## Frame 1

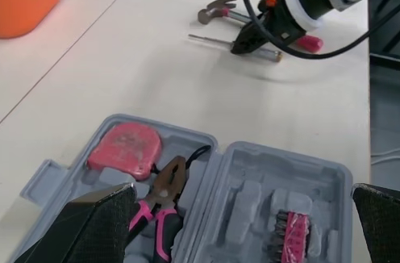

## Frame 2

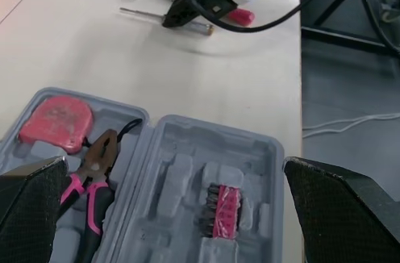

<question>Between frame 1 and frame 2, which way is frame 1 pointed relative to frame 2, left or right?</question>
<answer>left</answer>
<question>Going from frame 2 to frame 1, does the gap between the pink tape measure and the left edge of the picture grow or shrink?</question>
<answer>grow</answer>
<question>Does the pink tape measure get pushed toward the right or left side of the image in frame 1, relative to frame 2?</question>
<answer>right</answer>
